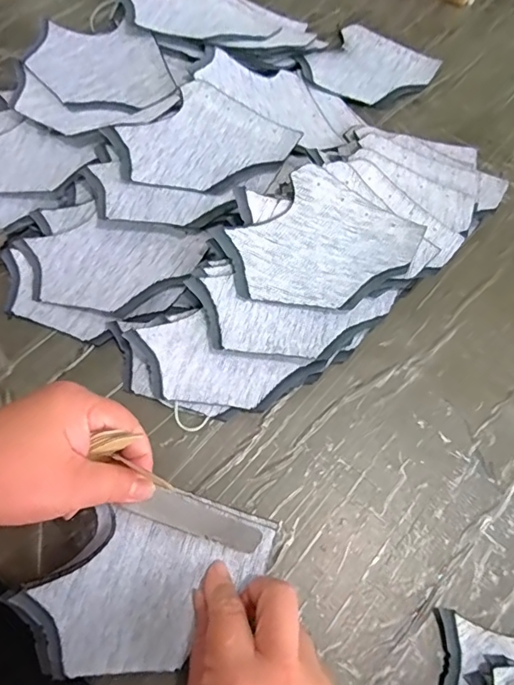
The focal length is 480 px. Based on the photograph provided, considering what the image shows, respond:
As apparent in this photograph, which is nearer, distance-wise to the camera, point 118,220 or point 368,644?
point 368,644

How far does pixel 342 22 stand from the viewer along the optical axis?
49.4cm

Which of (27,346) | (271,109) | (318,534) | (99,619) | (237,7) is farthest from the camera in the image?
(237,7)

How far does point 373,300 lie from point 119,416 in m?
0.188

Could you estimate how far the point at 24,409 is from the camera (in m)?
0.256

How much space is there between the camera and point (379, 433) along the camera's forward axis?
13.41 inches

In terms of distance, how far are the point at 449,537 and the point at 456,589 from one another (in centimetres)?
3.0

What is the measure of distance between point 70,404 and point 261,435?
132 mm

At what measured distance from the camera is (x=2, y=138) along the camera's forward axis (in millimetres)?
405

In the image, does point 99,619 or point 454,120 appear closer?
point 99,619

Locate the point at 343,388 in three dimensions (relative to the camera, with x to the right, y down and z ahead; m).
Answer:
(0.063, 0.033, 0.353)

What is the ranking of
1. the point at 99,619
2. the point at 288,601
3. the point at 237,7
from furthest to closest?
the point at 237,7 → the point at 99,619 → the point at 288,601

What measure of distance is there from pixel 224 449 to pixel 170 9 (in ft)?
1.267

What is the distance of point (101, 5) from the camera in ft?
1.613

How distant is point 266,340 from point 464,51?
1.234 ft

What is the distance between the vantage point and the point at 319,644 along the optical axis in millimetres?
292

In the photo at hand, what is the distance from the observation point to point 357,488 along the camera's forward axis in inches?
12.84

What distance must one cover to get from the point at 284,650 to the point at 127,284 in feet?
0.829

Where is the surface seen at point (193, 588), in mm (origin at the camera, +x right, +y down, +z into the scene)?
(-38, 148, 292)

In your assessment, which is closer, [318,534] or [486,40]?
[318,534]

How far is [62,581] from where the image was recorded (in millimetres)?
286

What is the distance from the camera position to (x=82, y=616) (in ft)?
0.925

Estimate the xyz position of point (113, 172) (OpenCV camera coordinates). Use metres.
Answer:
(-0.110, -0.131, 0.372)
